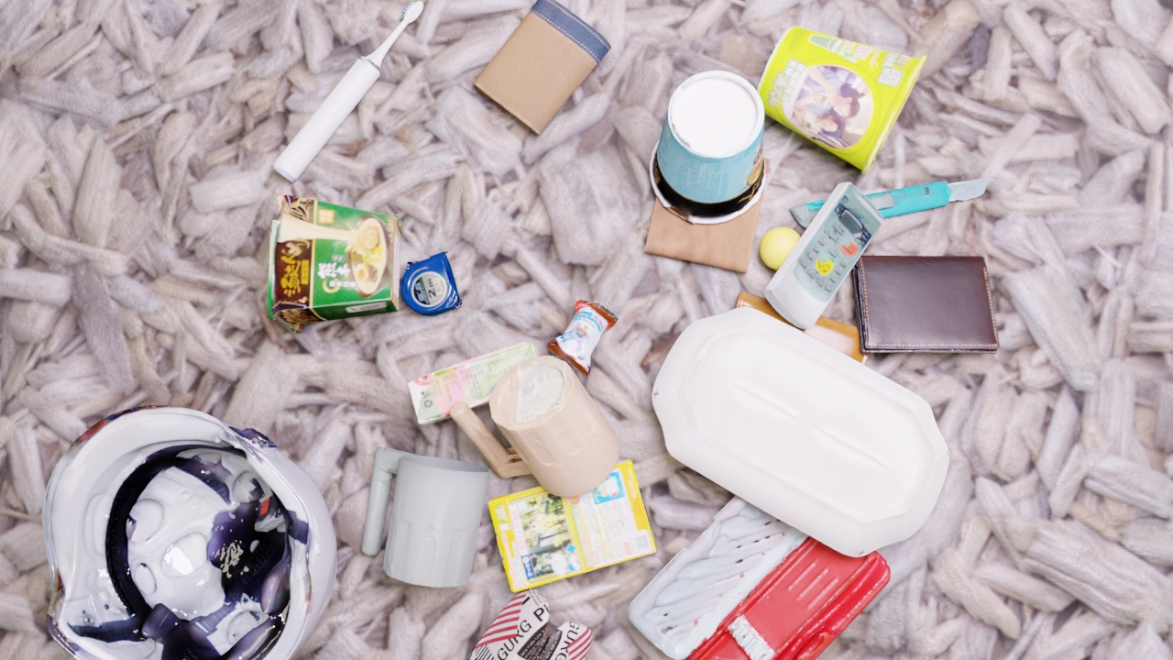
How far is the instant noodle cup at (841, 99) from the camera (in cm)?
76.8
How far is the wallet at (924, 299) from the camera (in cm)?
77.1
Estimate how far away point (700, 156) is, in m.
0.688
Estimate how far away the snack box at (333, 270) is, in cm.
78.0
